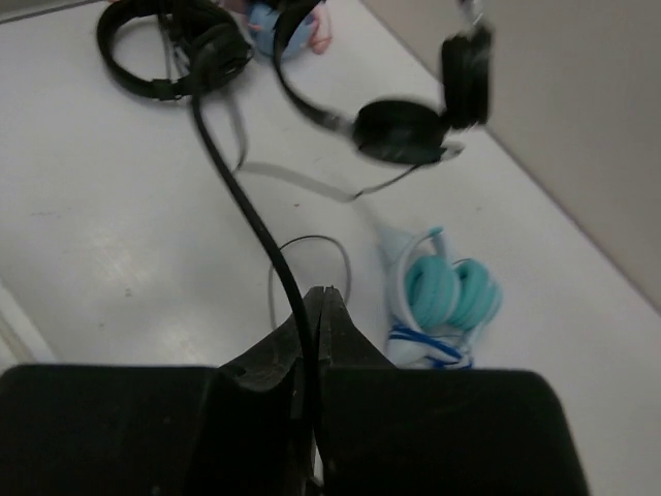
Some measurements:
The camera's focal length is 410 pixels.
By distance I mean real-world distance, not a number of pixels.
Any idea how far point (57, 208) is from point (223, 292)? Round it. Reply in plain English.

Around 20 cm.

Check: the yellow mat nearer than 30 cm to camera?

This photo doesn't show any yellow mat.

What's the camera depth reading for point (634, 82)? Round it. Reply in plain English.

52 cm or so.

How far from the camera would you say the teal-and-white headset is? Round it. Reply in plain English.

The camera is 46 cm from the teal-and-white headset.

